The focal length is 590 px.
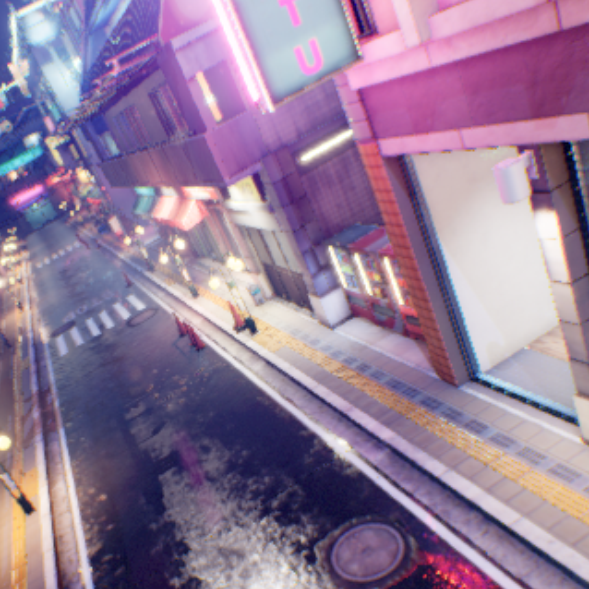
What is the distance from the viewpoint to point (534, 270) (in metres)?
11.1

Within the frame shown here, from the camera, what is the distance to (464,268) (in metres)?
10.4

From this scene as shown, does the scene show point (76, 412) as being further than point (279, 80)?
Yes

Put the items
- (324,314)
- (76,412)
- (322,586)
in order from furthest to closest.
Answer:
(76,412) > (324,314) > (322,586)

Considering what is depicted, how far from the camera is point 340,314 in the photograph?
586 inches

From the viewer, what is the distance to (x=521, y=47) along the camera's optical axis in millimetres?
6474

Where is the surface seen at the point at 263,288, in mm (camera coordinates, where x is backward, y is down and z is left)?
(-18286, -83, 1057)

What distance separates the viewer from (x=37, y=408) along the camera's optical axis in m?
18.0

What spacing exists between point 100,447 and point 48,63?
31.2 meters

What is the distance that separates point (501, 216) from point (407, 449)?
161 inches

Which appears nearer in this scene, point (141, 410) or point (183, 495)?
point (183, 495)

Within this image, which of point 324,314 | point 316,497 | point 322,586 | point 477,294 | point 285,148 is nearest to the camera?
point 322,586

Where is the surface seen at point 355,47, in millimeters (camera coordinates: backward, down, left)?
(-7914, -2980, -665)

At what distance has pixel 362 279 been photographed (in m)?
13.5

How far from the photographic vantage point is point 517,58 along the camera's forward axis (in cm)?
657

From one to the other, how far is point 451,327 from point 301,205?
16.4 feet

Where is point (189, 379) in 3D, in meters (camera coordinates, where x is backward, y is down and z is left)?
(-16.00, 2.40, 2.96)

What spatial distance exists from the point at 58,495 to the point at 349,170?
33.7ft

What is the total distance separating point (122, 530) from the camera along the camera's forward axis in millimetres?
10789

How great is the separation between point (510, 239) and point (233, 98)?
23.1ft

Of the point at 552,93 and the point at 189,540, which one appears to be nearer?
the point at 552,93

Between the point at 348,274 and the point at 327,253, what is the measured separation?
678 millimetres

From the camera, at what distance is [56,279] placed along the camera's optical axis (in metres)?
39.5
